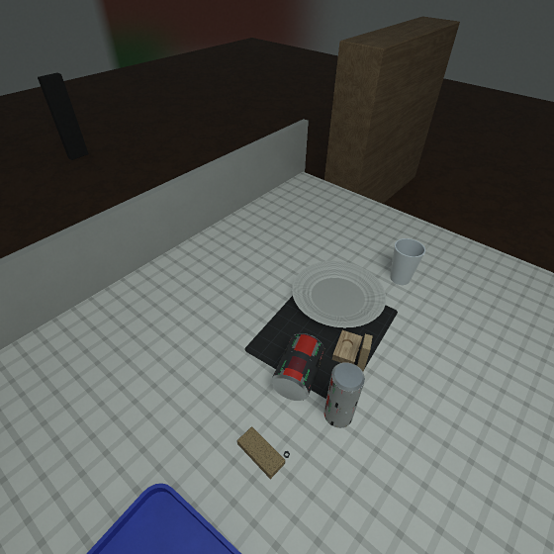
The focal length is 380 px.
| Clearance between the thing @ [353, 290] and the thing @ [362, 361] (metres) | 0.064 m |
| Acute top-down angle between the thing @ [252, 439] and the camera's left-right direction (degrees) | 44 degrees |
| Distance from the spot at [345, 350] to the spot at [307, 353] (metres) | 0.112 m |
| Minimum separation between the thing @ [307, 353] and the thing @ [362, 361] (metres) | 0.067 m |
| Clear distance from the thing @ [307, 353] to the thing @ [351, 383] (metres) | 0.033 m |
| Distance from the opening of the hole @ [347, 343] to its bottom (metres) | 0.007 m |
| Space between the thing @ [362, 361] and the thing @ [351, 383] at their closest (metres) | 0.079 m |
